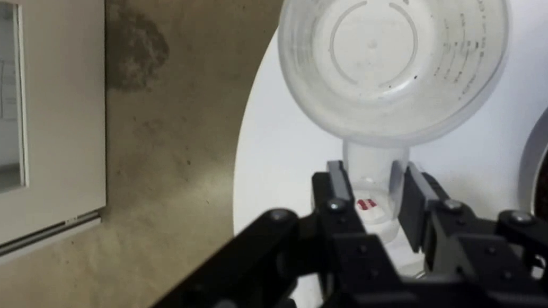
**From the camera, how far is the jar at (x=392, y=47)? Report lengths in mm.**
167 millimeters.

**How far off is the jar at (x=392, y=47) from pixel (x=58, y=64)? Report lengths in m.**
1.76 meters.

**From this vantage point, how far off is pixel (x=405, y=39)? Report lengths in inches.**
7 inches.

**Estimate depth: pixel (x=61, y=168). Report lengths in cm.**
174 centimeters.

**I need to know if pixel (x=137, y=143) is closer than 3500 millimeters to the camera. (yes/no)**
Yes.

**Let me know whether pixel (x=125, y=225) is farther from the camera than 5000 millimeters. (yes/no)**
No.

